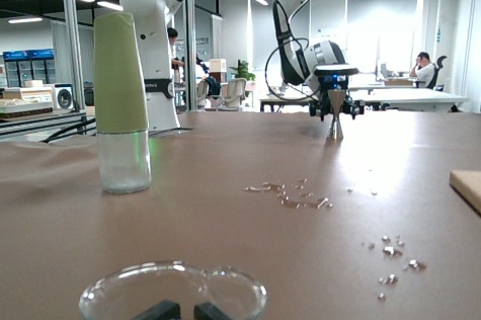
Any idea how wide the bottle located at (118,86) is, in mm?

65 millimeters, roughly.

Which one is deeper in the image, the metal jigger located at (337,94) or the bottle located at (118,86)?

That would be the metal jigger.

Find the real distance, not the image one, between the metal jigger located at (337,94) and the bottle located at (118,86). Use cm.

I'd say 62.2 centimeters.

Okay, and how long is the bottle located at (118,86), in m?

0.233 meters end to end.

